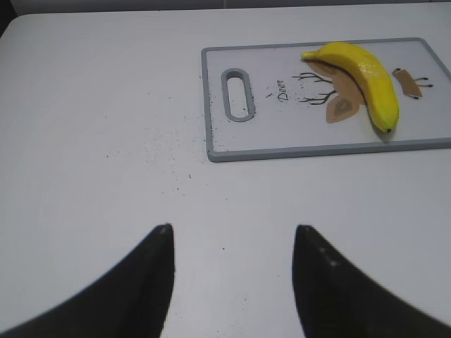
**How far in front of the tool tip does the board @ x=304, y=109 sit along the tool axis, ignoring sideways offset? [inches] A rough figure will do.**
14 in.

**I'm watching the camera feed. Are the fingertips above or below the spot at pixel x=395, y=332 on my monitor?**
Above.

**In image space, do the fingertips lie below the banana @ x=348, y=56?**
Yes.

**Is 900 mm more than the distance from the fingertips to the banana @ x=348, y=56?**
Yes.

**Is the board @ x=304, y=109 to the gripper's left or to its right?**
Right.

